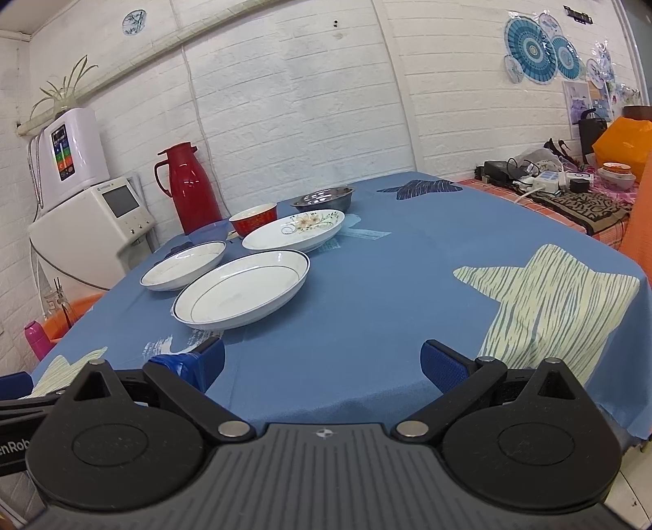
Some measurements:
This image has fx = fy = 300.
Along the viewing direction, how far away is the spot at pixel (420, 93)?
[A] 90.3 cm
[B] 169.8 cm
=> A
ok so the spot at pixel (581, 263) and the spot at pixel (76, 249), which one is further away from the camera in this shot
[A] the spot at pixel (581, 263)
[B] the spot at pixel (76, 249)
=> B
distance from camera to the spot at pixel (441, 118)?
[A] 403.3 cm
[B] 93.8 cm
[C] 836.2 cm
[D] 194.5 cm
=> B
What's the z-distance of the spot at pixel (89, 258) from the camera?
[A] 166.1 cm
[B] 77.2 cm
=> B
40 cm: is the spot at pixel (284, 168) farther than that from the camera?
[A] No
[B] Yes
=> B
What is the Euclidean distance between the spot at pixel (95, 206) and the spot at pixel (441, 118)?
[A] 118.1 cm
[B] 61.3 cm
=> A
